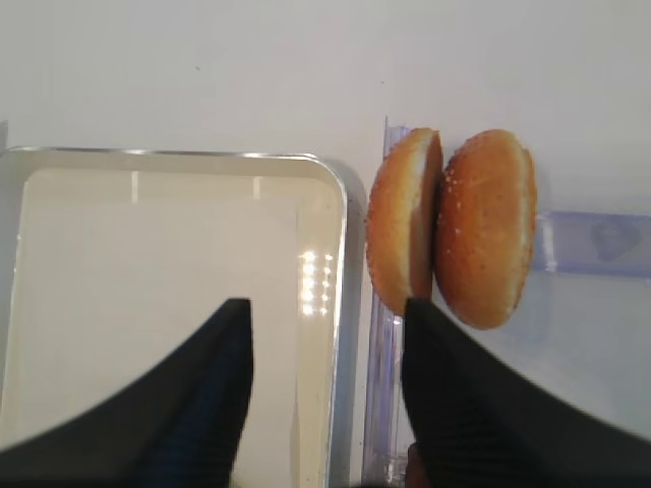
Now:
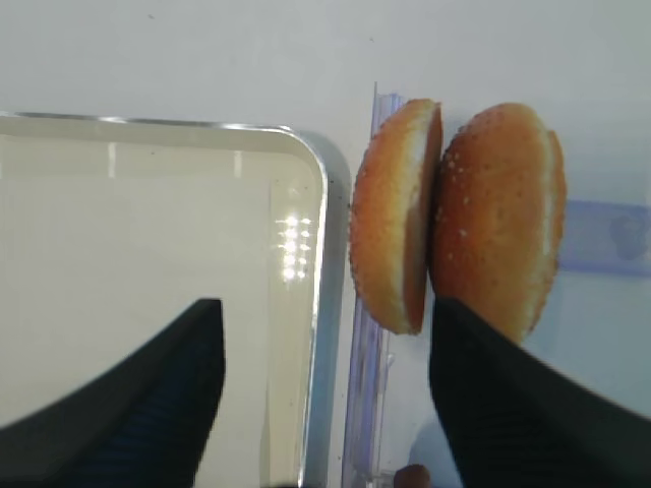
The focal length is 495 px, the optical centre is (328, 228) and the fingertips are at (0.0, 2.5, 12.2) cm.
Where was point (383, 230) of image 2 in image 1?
[392, 228]
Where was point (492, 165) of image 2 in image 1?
[478, 176]
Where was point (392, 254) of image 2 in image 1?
[399, 247]
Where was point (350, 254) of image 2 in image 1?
[367, 252]
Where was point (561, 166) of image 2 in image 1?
[533, 175]
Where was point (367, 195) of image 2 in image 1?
[379, 202]
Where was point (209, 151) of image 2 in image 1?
[240, 178]
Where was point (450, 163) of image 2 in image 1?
[447, 177]
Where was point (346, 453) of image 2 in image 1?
[366, 438]
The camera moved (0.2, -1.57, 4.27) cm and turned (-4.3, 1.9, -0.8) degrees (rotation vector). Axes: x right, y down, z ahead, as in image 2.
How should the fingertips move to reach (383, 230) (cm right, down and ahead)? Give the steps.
Match in image 1: (392, 228)
Lens distortion: small
Without the rotation = (392, 228) rotated by (4.3, -1.9, 0.8) degrees = (376, 192)
Disparity in y = 192 - 230 = -38 px
Pixels from centre = 192 - 228 = -36 px
Depth = (focal length * move down - pixels from centre * move ahead) / disparity = (495 * (-1.57) - (-36) * 4.27) / (-38) = (-777.15 - (-153.72)) / (-38) = -623.43 / (-38) = 16.4 cm
Right of the camera = (x - centre x) * depth / focal length = (383 - 328) * 16.4 / 495 = 1.8 cm
Down from the camera = (y - centre y) * depth / focal length = (230 - 228) * 16.4 / 495 = 0.1 cm
Offset = (right, down, depth) - fingertips = (1.8, 0.1, 16.4) - (0.0, 2.5, 12.2) = (1.8, -2.4, 4.2) cm
Between the fingers? no
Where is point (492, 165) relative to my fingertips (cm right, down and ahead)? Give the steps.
Match in image 1: (478, 176)
Lens distortion: small
Without the rotation = (478, 176) rotated by (4.3, -1.9, 0.8) degrees = (463, 141)
Disparity in x = 463 - 492 = -29 px
Pixels from centre = 463 - 328 = 135 px
Depth = (focal length * move right - pixels from centre * move ahead) / disparity = (495 * 0.2 - 135 * 4.27) / (-29) = (99 - 576.45) / (-29) = -477.45 / (-29) = 16.5 cm
Right of the camera = (x - centre x) * depth / focal length = (492 - 328) * 16.5 / 495 = 5.5 cm
Down from the camera = (y - centre y) * depth / focal length = (165 - 228) * 16.5 / 495 = -2.1 cm
Offset = (right, down, depth) - fingertips = (5.5, -2.1, 16.5) - (0.0, 2.5, 12.2) = (5.5, -4.6, 4.3) cm
Between the fingers? no
